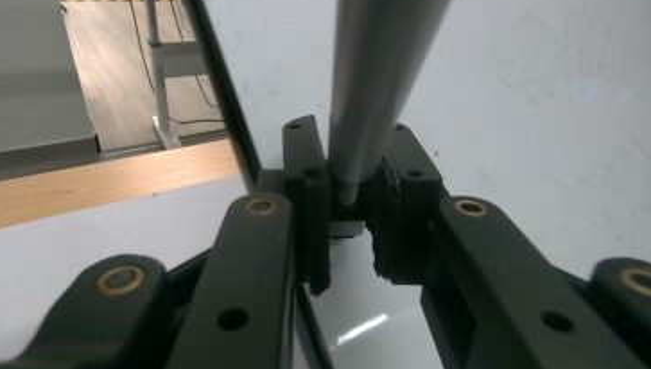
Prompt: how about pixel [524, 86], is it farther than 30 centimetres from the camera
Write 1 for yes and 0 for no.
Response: 0

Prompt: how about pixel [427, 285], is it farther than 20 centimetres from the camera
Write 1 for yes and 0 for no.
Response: 0

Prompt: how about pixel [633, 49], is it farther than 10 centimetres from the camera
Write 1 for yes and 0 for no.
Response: 1

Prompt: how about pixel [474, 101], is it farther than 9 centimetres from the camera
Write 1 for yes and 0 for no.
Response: 1

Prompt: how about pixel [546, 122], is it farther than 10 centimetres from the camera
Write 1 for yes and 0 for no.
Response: 1

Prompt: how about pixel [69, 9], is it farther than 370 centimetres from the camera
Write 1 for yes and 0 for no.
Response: 0

